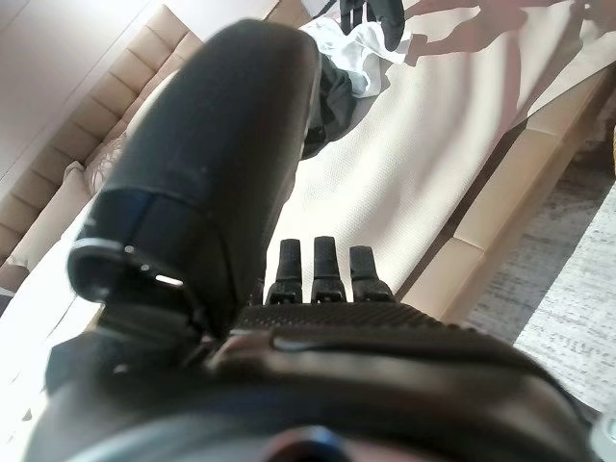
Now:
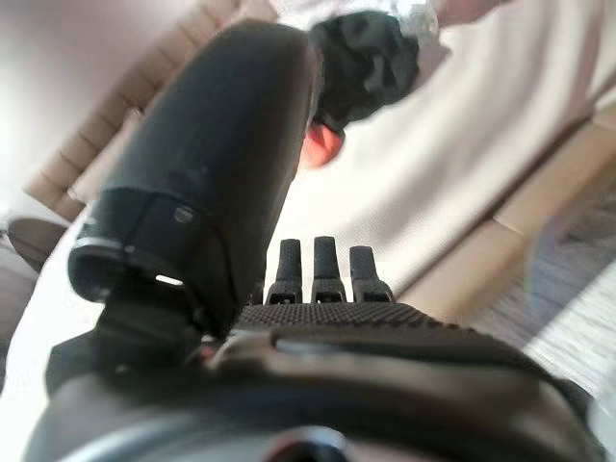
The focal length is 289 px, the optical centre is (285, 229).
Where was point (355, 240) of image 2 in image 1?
hidden
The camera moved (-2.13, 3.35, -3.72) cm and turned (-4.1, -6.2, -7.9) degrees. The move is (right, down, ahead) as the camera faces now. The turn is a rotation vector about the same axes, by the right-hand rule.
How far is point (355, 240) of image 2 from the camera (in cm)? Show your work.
Same point in image 1: hidden, so can't triangulate
Depth ≈ 46.6 cm
